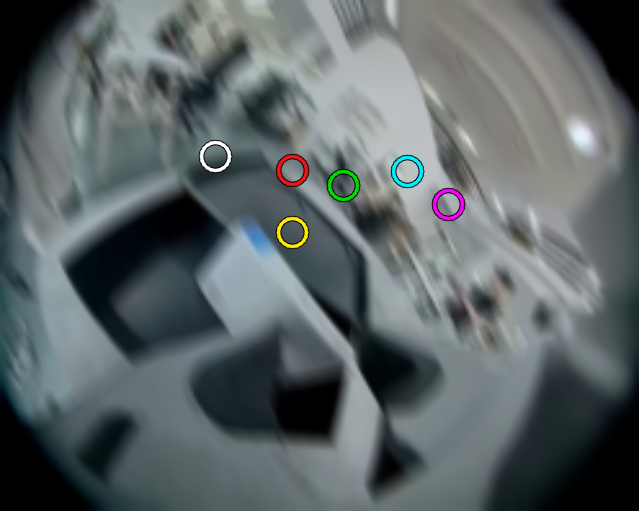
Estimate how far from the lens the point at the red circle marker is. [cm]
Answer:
around 230 centimeters
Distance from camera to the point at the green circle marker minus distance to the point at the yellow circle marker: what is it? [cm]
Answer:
around 324 centimeters
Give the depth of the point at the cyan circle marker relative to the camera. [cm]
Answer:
around 295 centimeters
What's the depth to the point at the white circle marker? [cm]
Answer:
around 119 centimeters
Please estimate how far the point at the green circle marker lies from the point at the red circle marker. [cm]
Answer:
around 154 centimeters
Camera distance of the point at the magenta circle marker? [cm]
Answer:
around 400 centimeters
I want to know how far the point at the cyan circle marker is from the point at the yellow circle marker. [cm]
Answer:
around 392 centimeters
